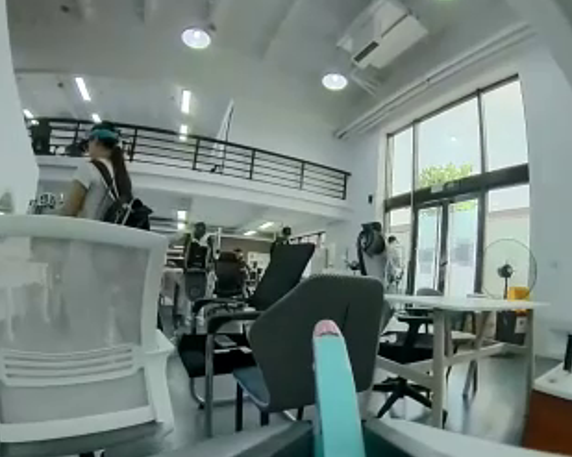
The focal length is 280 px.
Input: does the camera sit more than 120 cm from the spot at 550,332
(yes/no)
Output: yes
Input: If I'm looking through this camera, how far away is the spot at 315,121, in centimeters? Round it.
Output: That's 621 cm.
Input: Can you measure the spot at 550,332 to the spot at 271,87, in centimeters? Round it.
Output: Around 647 cm, point to point.
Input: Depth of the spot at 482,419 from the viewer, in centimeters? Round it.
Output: Around 117 cm.
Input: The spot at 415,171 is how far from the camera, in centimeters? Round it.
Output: Its depth is about 494 cm.
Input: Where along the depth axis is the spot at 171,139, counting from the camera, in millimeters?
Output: 5475 mm or so.
